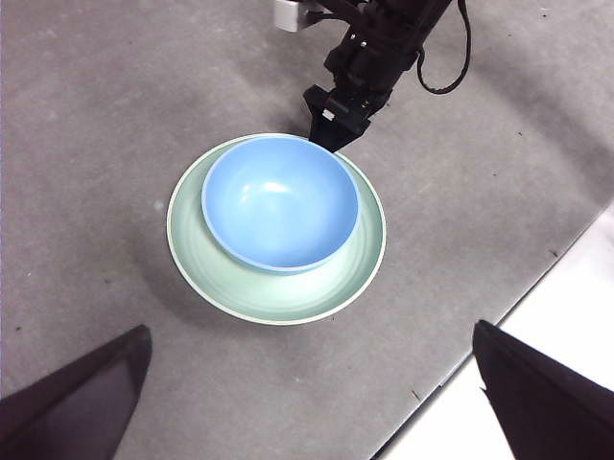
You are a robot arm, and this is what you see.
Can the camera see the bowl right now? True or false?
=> true
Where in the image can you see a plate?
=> (289, 298)
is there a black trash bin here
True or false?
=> false
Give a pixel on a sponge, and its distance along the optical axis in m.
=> can't see any sponge
